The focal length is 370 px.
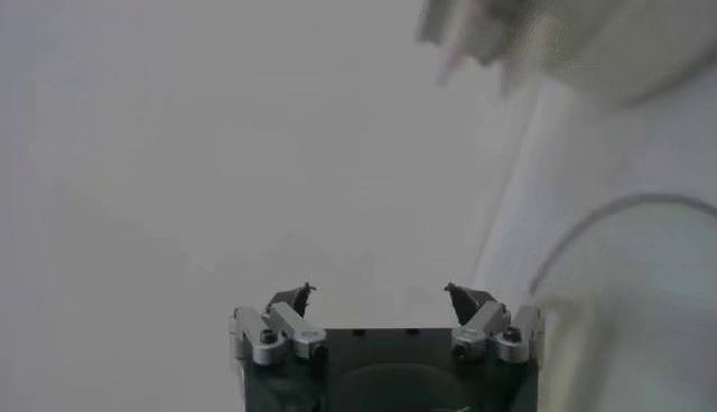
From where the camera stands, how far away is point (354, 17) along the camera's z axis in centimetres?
62.7

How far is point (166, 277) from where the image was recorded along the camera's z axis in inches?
26.00

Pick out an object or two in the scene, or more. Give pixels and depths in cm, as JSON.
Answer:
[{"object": "cover", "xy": [627, 224], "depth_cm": 30.4}]

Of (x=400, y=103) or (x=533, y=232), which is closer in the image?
(x=533, y=232)

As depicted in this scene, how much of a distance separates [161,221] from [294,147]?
271mm

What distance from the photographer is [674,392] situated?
22.4 centimetres

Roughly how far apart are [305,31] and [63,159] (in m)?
0.48

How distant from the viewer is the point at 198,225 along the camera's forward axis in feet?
2.15

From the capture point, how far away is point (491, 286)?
55.3 centimetres

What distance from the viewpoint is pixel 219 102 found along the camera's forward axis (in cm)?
64.0

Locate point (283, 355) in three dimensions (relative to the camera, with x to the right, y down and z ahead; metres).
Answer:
(-0.033, 0.063, 0.156)

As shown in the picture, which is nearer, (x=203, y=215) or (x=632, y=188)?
(x=632, y=188)

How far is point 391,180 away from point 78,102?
1.842 feet

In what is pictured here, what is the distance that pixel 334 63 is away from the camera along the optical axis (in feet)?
2.08

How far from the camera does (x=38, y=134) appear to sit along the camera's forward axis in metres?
0.63

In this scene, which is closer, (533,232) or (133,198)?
(533,232)

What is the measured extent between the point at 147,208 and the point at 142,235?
4.9cm

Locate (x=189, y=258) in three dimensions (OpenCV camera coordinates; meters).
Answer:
(-0.306, 0.091, 0.659)
